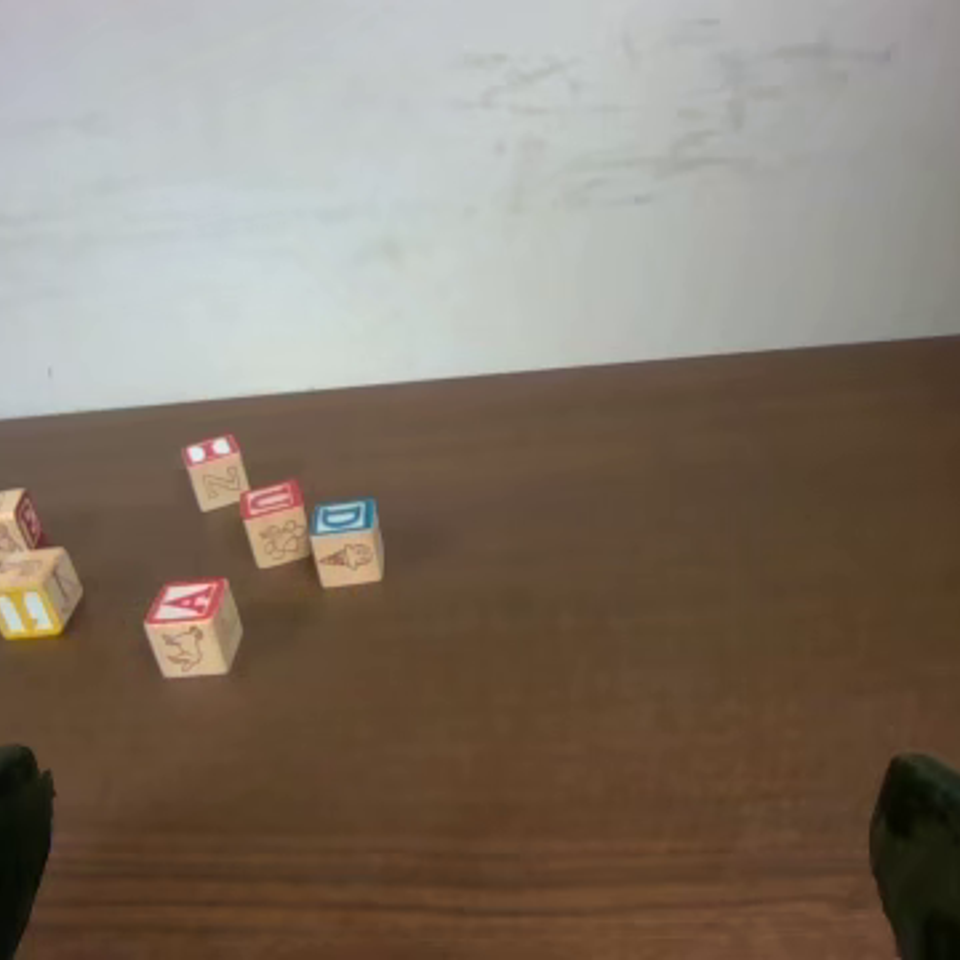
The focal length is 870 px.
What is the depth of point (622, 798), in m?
0.298
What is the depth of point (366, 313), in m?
0.613
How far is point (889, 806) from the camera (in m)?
0.093
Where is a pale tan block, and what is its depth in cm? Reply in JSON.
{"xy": [193, 628], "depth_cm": 36.8}
